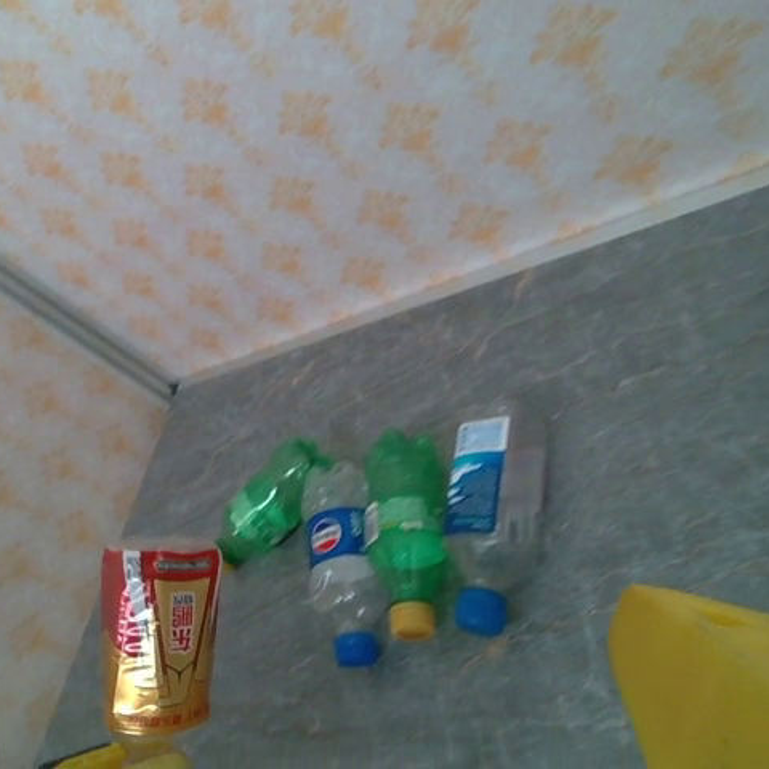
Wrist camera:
Given a maximum fingertip travel of 69 cm, is the blue label near x=487, y=497 within reach of the gripper?
yes
Would moving right or moving left take the gripper toward the blue cap near x=358, y=649?
right
For reaching the yellow cap near x=412, y=620, does the blue label near x=487, y=497 go up or down in the picture?
down
